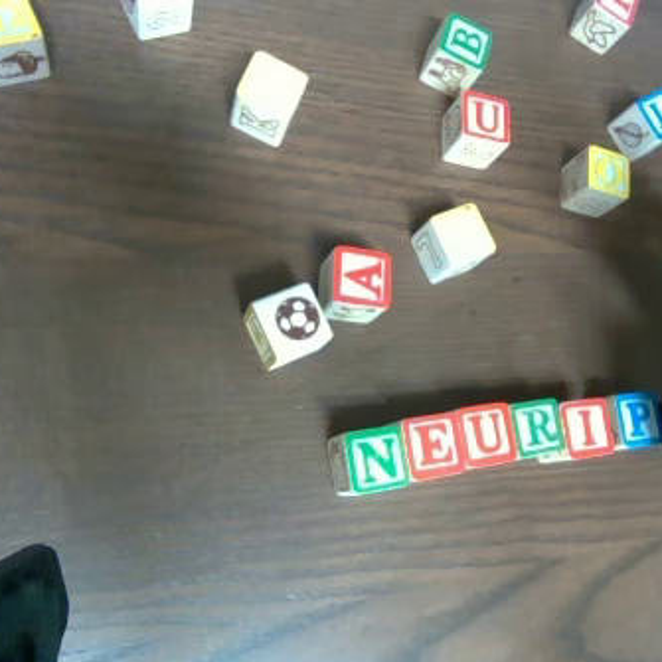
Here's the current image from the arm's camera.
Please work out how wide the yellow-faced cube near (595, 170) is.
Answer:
0.040 metres
